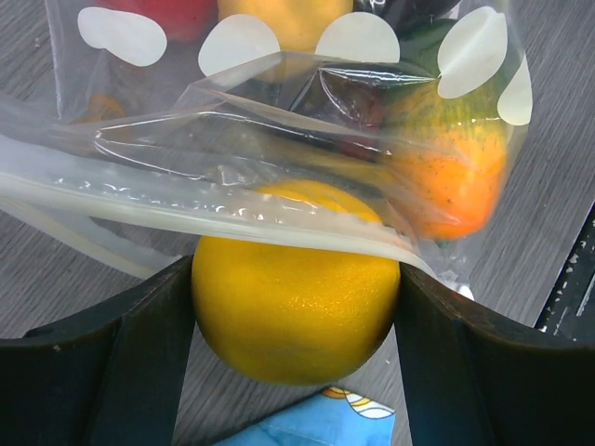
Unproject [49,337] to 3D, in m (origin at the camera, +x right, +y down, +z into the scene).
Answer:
(-0.047, 0.021, 0.068)

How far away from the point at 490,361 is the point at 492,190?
10.9cm

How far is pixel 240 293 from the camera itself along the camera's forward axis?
10.9 cm

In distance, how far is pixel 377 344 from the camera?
4.65 inches

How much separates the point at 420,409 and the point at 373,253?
0.156 ft

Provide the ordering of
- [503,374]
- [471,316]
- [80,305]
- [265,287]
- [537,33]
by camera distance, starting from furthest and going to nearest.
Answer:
[537,33] → [80,305] → [265,287] → [471,316] → [503,374]

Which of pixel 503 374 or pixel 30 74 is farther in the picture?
pixel 30 74

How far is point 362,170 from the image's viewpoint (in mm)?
155

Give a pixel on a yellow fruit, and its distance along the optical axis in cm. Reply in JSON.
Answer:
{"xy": [297, 315], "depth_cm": 10.7}

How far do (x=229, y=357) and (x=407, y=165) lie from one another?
101 mm

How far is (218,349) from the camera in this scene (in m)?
0.116

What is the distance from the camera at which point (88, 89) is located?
17.7 centimetres

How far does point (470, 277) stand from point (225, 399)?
15.3 cm

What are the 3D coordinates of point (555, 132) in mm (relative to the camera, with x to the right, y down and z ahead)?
(173, -62, 242)

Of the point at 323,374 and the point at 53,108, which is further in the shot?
the point at 53,108

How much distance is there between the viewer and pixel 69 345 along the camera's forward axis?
6.3 cm

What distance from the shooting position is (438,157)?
14.8 cm

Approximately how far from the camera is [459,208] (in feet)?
0.499
